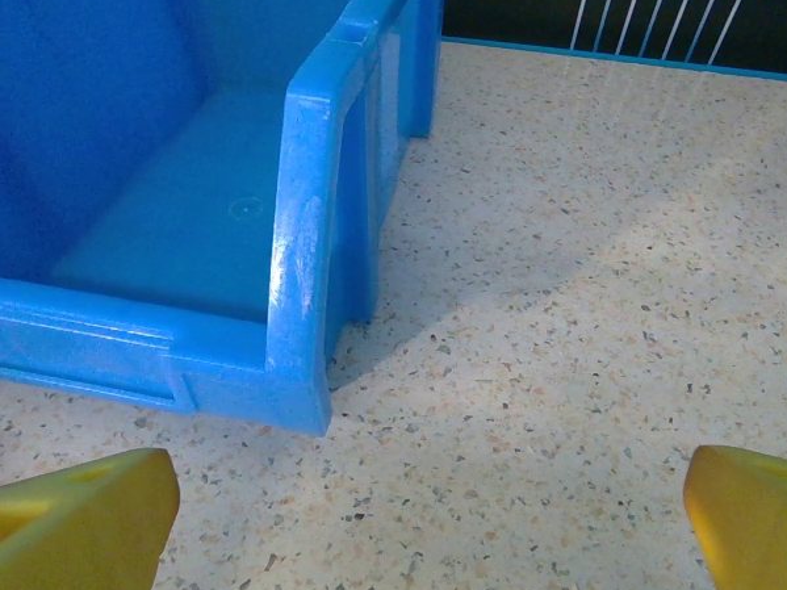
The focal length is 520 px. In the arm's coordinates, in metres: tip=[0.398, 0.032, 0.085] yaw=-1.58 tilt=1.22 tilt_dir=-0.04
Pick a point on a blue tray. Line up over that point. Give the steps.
Blue tray: pixel (208, 120)
Going straight down, the gripper lands at: (413, 583)
Error right in the picture ≈ -0.120 m
Error up in the picture ≈ 0.233 m
Picture right, in the arm's axes = (cos(yaw), sin(yaw)) = (cos(-1.58), sin(-1.58)) = (-0.009, -1.000)
Picture up, in the arm's axes = (-sin(yaw), cos(yaw)) = (1.000, -0.009)
Move = error right × picture right + error up × picture up = -0.120 × (-0.009, -1.000) + 0.233 × (1.000, -0.009) = (0.234, 0.118) m
Target = tip + move = (0.398, 0.032) + (0.234, 0.118) = (0.632, 0.150) m
Length of the move = √(0.234² + 0.118²) = 0.262 m
Lined up already (within 0.02 m)? 0.262 ≥ 0.02, so no
